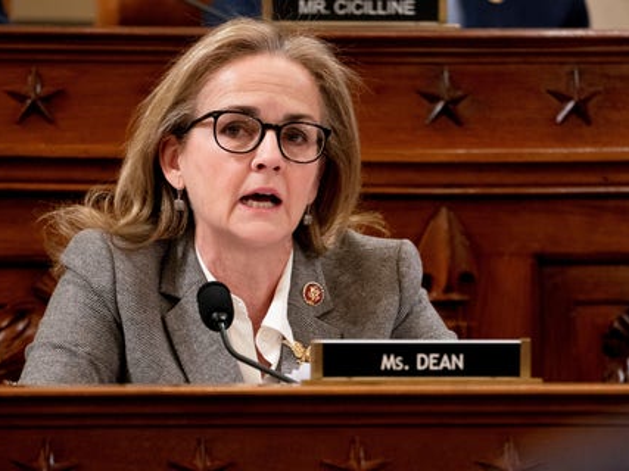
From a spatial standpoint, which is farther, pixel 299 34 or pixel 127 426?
pixel 299 34

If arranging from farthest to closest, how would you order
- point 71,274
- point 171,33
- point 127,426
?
1. point 171,33
2. point 71,274
3. point 127,426

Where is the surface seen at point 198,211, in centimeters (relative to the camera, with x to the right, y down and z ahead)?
(-18, -4, 456)

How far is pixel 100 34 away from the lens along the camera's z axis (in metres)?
5.25

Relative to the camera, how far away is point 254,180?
4454mm

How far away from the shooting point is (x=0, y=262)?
5247mm

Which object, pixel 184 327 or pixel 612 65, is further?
pixel 612 65

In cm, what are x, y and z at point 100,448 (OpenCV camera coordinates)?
(-22, 22, 299)

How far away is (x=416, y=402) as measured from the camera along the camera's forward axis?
3029 millimetres

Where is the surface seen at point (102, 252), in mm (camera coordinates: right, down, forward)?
(-323, 26, 4491)

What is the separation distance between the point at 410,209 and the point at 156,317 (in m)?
1.03

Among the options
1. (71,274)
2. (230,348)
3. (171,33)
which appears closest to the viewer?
(230,348)

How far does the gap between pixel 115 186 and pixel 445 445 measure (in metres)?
2.23

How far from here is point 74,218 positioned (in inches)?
189

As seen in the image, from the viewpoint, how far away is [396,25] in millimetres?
5370

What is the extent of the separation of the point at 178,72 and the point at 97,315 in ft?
1.65

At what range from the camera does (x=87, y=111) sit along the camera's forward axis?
17.3ft

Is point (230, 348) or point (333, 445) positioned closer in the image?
point (333, 445)

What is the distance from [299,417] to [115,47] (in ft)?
7.75

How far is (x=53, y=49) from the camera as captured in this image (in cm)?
527

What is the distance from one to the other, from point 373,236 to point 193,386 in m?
2.29

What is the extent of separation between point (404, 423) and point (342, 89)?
1.81 m

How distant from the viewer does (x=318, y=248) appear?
4.79 m
